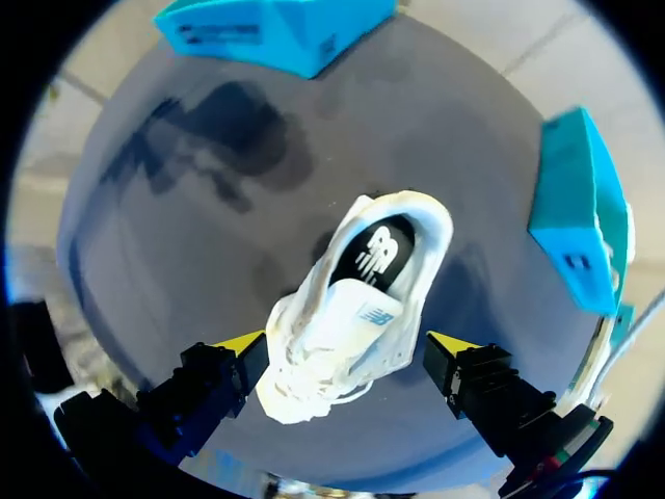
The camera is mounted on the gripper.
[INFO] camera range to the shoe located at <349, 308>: 15.4 centimetres
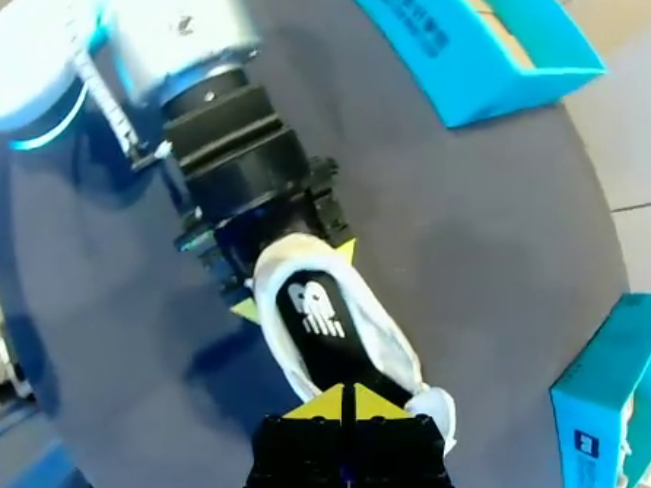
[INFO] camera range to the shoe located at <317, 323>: 25.9 centimetres
